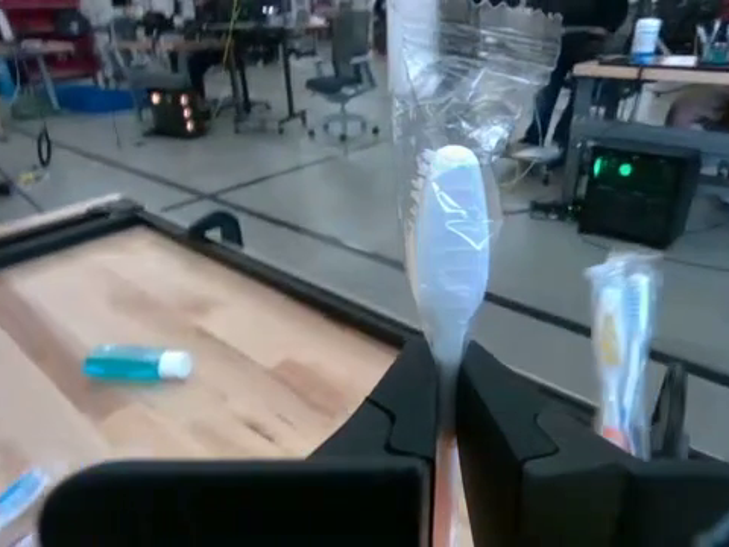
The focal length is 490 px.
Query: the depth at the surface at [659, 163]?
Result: 2.4 m
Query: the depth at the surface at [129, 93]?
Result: 5.6 m
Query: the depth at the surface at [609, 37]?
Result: 2.9 m
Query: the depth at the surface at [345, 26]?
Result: 4.5 m
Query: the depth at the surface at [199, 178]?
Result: 3.9 m
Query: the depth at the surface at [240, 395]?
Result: 0.4 m
